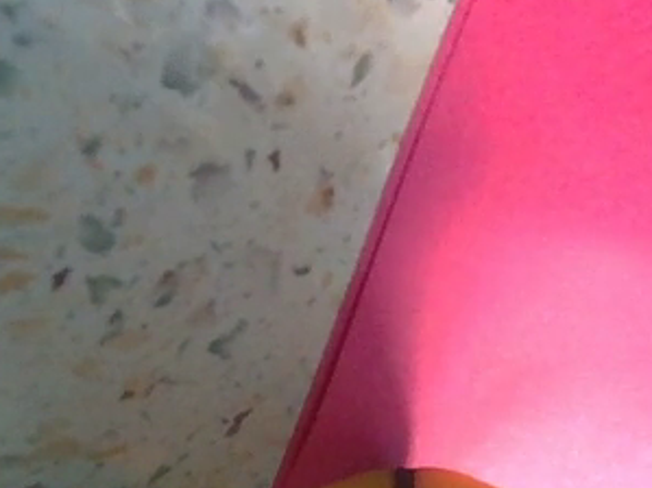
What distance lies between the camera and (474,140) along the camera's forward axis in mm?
69

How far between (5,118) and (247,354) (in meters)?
0.029

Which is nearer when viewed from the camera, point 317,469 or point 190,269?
point 190,269

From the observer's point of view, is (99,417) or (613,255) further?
(613,255)

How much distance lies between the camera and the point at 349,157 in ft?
0.204

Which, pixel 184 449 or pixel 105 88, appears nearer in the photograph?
pixel 105 88

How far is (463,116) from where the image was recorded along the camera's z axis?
0.067 meters

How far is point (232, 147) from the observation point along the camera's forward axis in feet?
0.181

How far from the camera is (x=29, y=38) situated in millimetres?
43

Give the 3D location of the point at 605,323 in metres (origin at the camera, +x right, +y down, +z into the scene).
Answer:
(0.031, 0.009, 0.093)

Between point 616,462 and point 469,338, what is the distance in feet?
0.136

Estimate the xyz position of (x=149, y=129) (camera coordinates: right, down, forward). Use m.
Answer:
(-0.010, -0.007, 0.051)

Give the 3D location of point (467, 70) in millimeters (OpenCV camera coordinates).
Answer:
(11, -13, 64)

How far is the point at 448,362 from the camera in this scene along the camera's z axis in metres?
0.084

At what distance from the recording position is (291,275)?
0.066 metres

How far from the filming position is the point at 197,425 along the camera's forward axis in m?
0.069

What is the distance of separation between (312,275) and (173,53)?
0.024m

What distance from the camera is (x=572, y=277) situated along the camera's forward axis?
0.086 meters
